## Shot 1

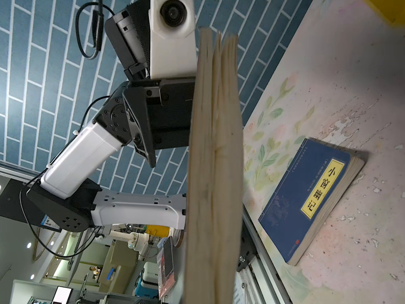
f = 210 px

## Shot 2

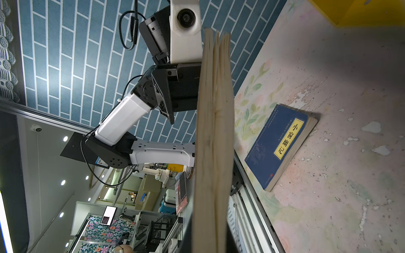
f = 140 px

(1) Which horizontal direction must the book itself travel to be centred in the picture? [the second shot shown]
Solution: Left
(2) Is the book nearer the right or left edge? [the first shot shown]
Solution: Right
